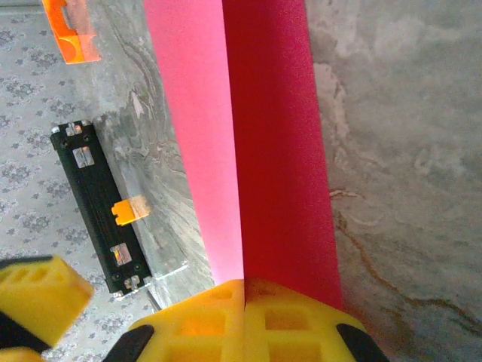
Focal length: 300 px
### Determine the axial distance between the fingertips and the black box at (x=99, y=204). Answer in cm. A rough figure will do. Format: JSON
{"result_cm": 34}

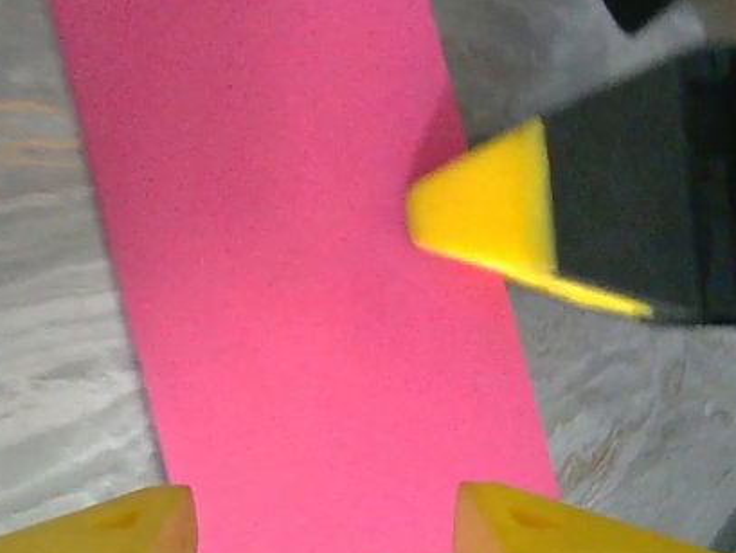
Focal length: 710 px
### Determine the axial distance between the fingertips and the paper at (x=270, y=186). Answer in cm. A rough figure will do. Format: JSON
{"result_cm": 10}

